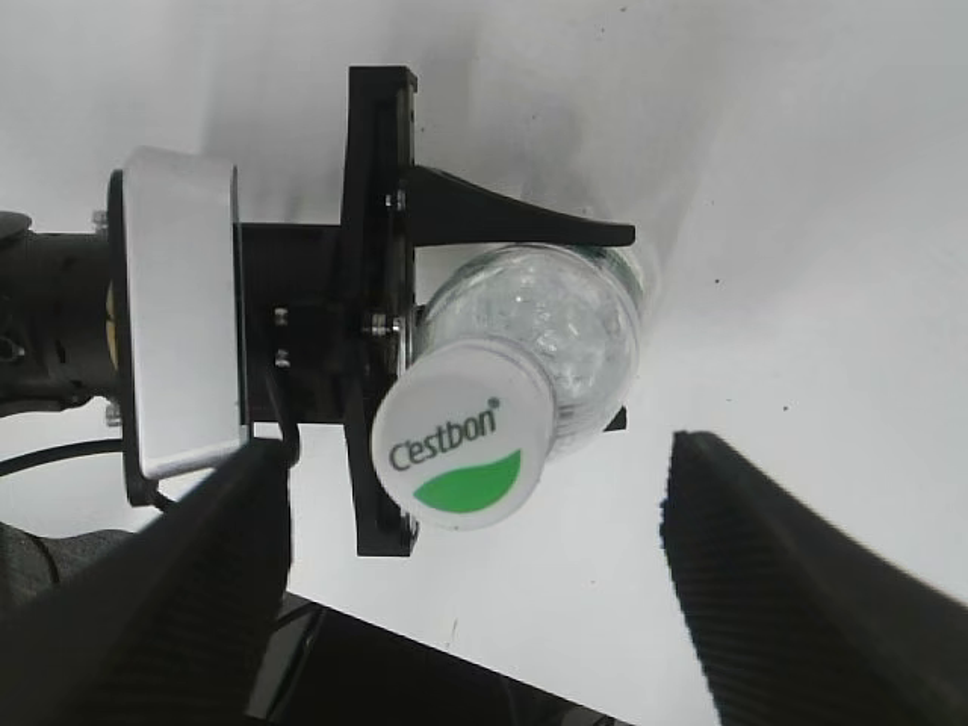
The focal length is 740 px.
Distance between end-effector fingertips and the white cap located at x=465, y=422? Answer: around 1.4 centimetres
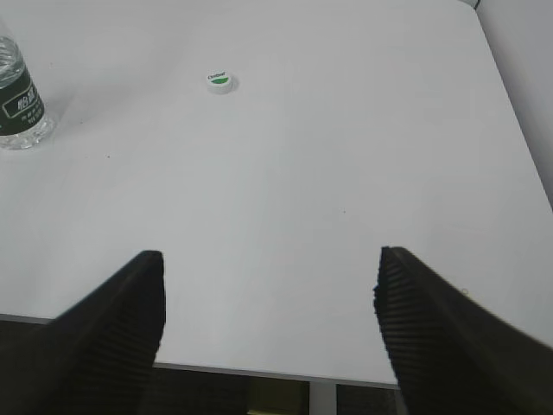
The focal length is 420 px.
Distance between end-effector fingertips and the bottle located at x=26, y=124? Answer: around 37.7 centimetres
